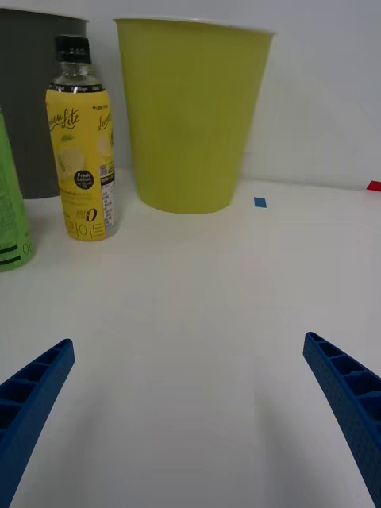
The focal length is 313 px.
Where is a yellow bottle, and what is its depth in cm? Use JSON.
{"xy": [82, 151], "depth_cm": 31.6}
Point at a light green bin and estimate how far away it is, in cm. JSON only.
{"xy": [191, 112], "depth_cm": 37.2}
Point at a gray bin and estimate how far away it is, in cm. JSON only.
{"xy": [27, 103], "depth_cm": 39.2}
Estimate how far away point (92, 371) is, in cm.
23.2
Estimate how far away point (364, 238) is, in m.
0.43
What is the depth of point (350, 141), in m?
0.54
